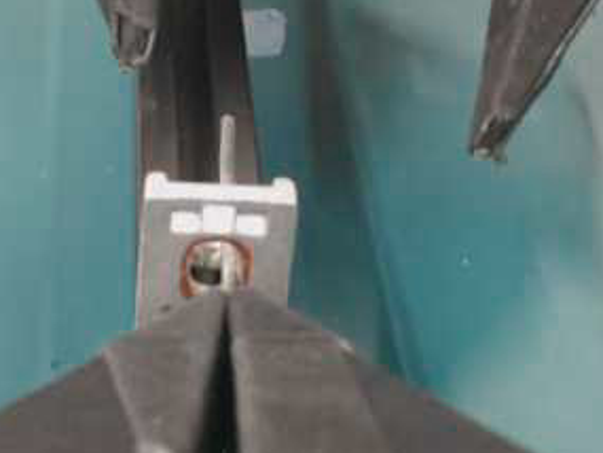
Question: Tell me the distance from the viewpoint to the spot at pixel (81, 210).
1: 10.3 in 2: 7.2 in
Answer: 1

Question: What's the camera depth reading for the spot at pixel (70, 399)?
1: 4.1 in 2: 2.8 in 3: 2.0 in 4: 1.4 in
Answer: 1

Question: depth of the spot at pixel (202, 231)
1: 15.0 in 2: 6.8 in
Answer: 2

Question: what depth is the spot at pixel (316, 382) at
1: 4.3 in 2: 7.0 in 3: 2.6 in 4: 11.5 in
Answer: 1

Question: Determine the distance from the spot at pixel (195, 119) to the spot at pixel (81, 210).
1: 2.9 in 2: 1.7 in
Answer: 2

